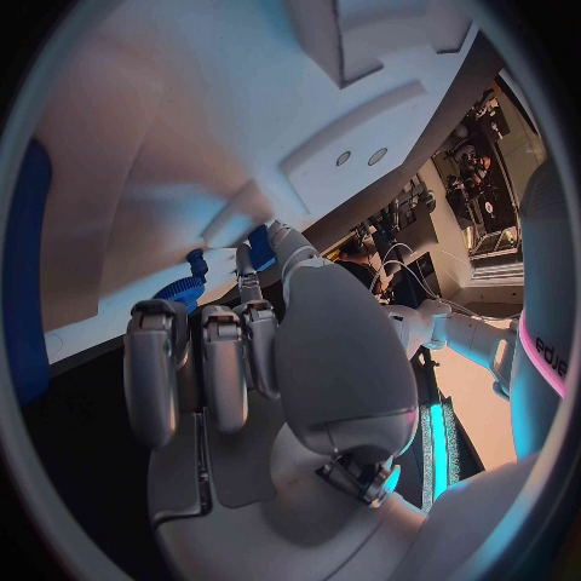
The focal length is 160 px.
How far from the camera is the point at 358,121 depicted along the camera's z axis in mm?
71

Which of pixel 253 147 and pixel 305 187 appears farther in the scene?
pixel 305 187

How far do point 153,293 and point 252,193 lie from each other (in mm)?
116

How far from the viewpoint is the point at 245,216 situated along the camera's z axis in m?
0.10

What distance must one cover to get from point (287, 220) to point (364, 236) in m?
1.39

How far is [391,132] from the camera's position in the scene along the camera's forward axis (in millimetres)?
89

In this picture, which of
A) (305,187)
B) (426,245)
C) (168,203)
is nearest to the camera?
(168,203)

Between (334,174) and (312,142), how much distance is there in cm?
4.3

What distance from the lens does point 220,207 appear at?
9.1 centimetres

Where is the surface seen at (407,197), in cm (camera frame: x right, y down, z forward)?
(100.2, -61.2, 105.1)

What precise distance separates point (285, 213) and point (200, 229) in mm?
73

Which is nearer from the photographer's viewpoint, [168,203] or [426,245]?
[168,203]

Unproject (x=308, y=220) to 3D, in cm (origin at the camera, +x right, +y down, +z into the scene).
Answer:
(2.8, -7.1, 20.0)

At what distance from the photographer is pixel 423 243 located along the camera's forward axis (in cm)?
109.5

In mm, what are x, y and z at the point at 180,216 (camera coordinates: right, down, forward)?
(-57, -32, 75)

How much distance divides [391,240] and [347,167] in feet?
2.30

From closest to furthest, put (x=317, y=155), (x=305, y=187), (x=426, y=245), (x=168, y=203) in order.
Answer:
(x=168, y=203), (x=317, y=155), (x=305, y=187), (x=426, y=245)

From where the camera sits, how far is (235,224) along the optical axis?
10.4cm

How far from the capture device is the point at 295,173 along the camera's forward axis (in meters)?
0.09

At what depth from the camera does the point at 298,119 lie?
0.06 m

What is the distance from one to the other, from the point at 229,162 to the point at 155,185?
3.5 cm

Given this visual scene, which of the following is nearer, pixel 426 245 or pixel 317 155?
pixel 317 155

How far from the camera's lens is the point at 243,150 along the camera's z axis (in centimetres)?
6.5
